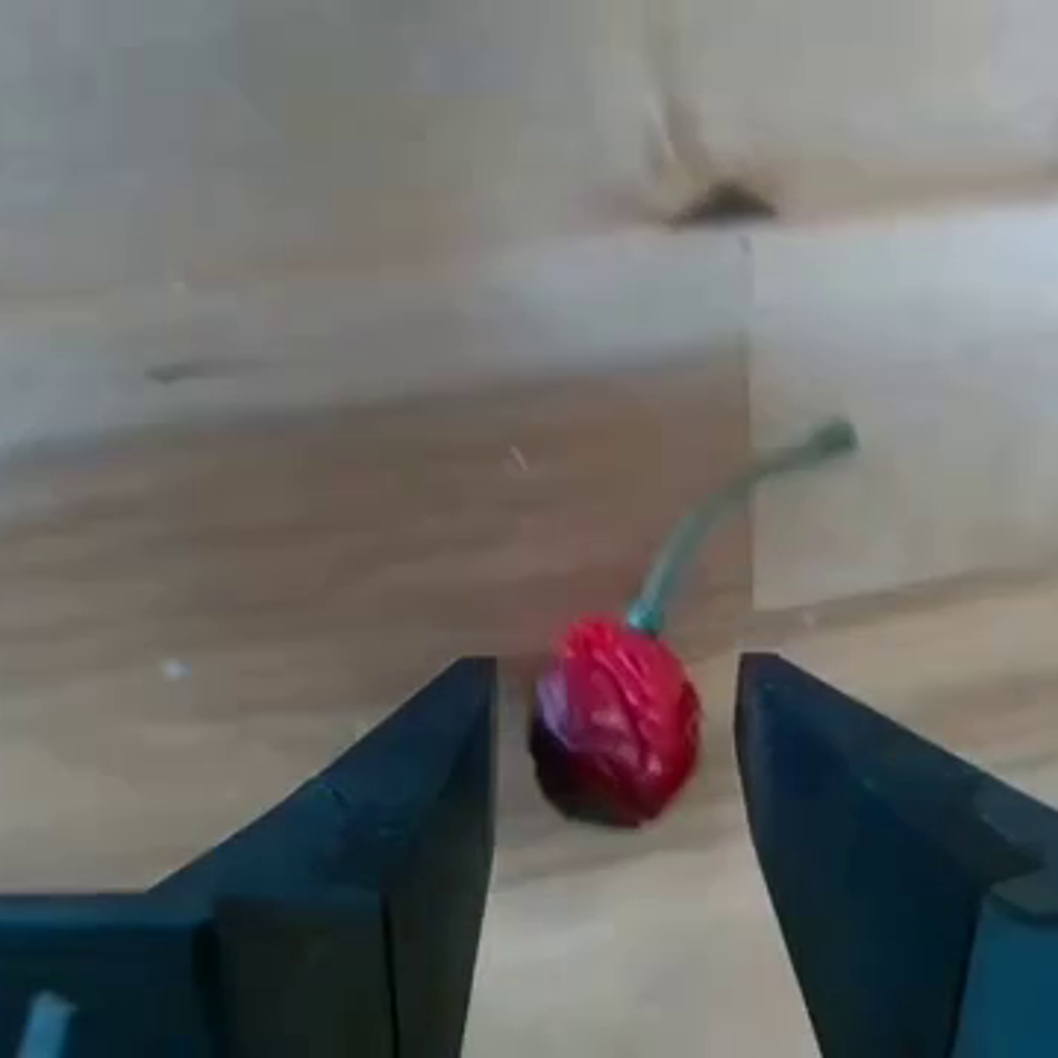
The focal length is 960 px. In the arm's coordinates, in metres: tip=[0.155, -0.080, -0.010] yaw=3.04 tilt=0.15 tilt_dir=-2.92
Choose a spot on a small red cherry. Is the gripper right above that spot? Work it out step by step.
Small red cherry: at (615, 739)
Spot straight below the gripper: (634, 695)
Offset right in the image ≈ -0.003 m
Offset up in the image ≈ -0.003 m
Image right, in the arm's axes = (cos(yaw), sin(yaw)) = (cos(3.04), sin(3.04)) = (-0.995, 0.101)
Image up, in the arm's axes = (-sin(yaw), cos(yaw)) = (-0.101, -0.995)
Move = offset right * image right + offset up * image up = -0.003 * (-0.995, 0.101) + (-0.003) * (-0.101, -0.995) = (0.003, 0.003) m
Goal = tip + move = (0.155, -0.080) + (0.003, 0.003) = (0.158, -0.077) m
Distance to move = sqrt(0.003^2 + 0.003^2) = 0.004 m
Lined up (within 0.02 m)? 0.004 < 0.02, so yes
